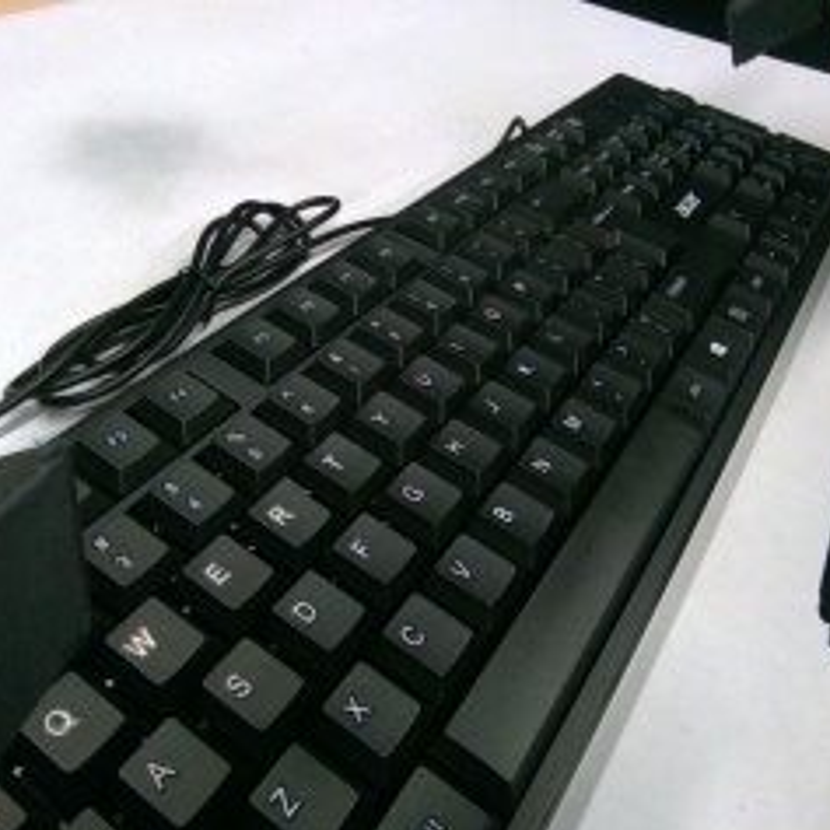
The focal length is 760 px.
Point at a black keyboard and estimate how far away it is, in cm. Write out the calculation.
Pixel: (397, 481)
Opposite edges: (150, 377), (648, 618)
Size in the image = sqrt((648 - 150)^2 + (618 - 377)^2) = 553 px
Actual size ≈ 12.7 cm
Distance = focal length * actual size / size in the image = 760 * 12.7 / 553 = 17.5 cm
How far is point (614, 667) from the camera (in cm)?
15.4
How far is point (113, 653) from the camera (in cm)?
13.6
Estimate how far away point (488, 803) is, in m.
0.132
